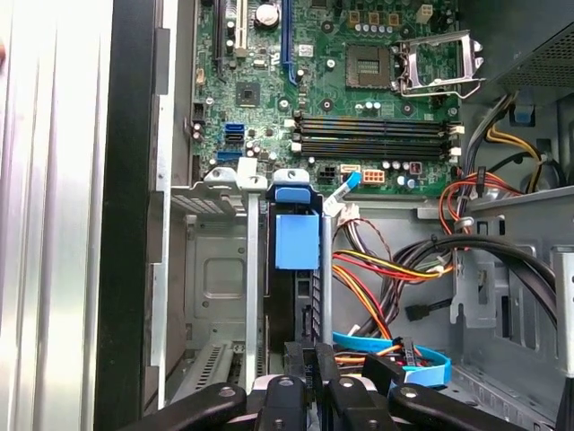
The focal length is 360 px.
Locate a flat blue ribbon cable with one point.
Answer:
[433,373]

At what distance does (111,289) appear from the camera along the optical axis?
0.147 meters

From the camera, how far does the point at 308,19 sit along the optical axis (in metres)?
0.326

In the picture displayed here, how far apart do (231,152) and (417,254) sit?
17.5 cm

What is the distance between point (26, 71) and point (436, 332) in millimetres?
449

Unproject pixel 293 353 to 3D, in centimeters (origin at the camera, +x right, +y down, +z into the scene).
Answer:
(0.3, 5.4, 14.3)

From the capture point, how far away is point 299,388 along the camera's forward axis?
108mm

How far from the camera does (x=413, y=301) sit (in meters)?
0.327

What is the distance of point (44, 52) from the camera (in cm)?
32.6

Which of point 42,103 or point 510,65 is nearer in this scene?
point 510,65

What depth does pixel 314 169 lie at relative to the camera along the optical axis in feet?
1.032

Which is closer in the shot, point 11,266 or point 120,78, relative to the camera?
point 120,78

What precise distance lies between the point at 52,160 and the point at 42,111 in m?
0.046

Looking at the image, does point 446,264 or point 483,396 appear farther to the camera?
point 446,264

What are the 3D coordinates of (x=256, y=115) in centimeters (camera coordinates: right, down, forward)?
(-2.7, -9.3, 31.6)

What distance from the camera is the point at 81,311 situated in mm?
313

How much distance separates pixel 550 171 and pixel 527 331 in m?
0.155

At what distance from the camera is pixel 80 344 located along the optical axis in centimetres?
31.1
